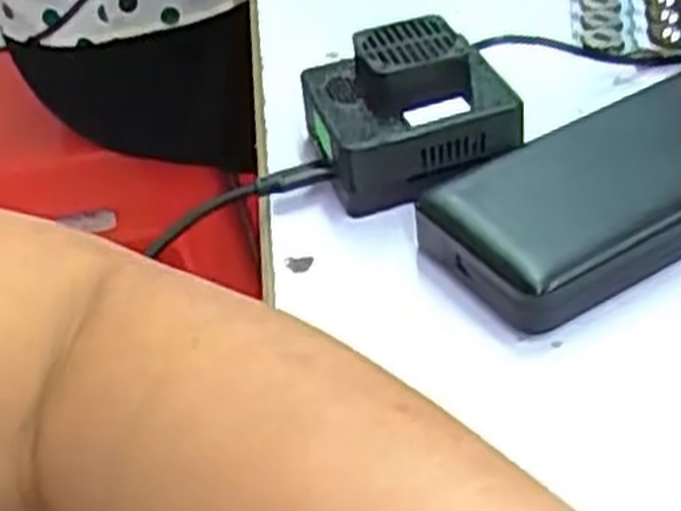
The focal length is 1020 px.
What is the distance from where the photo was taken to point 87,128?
3.193 ft

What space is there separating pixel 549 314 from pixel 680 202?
6.9 centimetres

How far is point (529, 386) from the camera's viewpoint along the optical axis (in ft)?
1.154

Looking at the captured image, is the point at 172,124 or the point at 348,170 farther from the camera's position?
the point at 172,124

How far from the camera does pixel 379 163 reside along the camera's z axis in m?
0.404

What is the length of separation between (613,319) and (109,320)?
196mm

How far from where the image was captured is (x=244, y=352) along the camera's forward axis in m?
0.220

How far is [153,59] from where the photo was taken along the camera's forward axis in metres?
0.885

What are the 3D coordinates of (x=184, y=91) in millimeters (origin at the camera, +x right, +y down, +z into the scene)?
(-140, -147, 923)

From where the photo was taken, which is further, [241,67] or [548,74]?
[241,67]

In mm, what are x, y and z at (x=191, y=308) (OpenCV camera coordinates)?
(-34, 12, 235)

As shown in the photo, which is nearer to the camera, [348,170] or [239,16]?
[348,170]

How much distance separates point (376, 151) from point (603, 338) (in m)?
0.114

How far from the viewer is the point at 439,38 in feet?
1.420

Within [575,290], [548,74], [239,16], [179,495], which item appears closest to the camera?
[179,495]

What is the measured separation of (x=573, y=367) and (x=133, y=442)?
0.598 feet

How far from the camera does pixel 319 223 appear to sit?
1.375ft

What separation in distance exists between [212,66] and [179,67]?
29 millimetres

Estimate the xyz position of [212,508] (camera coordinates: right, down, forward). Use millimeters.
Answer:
(-26, 51, 205)

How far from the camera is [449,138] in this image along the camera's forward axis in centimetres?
41.1

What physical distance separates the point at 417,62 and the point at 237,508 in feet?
0.853

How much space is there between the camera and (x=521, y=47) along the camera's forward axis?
456 millimetres

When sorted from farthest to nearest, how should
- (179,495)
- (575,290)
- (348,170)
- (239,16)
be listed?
(239,16), (348,170), (575,290), (179,495)
